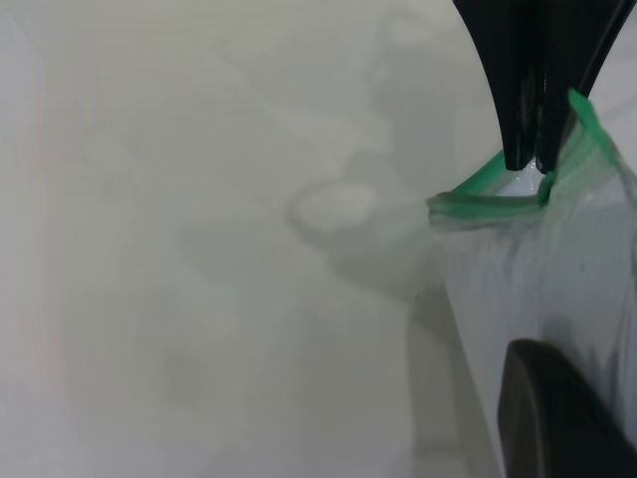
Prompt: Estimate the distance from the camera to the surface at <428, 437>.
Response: About 282 millimetres.

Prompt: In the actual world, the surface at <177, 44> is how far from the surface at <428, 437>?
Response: About 331 millimetres.

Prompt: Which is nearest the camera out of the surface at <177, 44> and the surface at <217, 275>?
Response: The surface at <217, 275>.

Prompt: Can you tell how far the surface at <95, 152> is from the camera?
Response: About 401 millimetres.

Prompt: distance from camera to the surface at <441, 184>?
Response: About 360 millimetres.

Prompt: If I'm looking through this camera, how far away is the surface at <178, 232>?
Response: About 361 millimetres.

